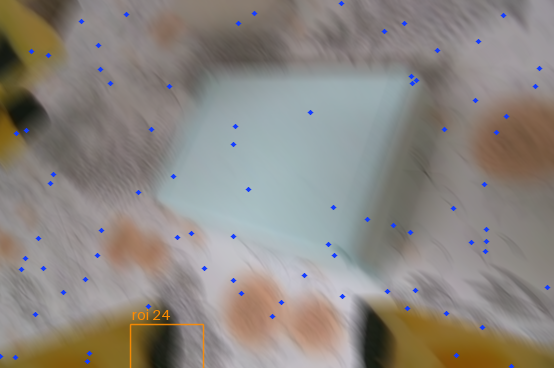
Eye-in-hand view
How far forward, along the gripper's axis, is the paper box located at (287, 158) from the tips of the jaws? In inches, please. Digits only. 6
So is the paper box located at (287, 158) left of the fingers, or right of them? right
